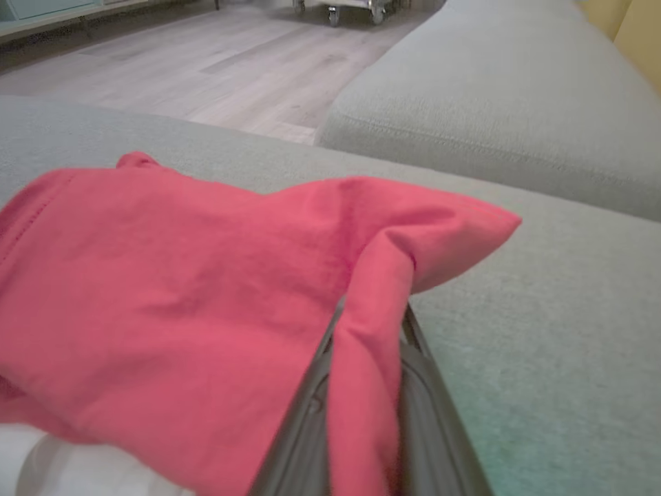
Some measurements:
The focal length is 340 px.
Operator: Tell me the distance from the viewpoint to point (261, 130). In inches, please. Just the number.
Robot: 47.3
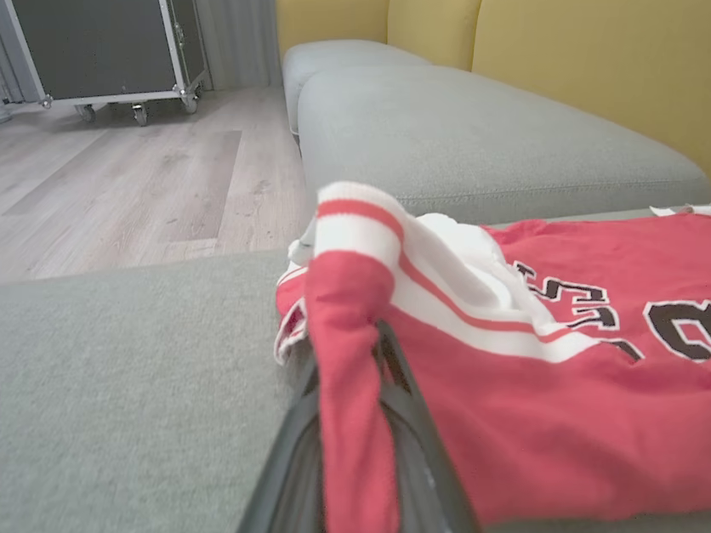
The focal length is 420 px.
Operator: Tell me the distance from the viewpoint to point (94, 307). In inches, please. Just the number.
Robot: 10.6
